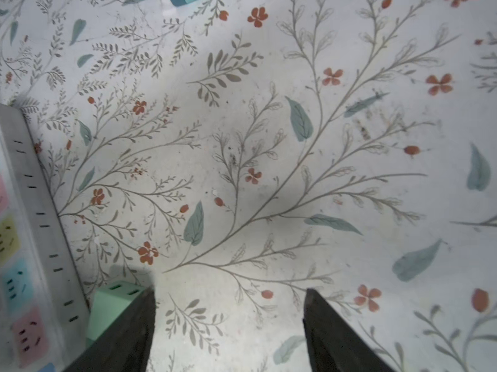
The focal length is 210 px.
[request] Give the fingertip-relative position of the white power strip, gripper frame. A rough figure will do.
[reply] Left 16 cm; down 8 cm; forward 5 cm.
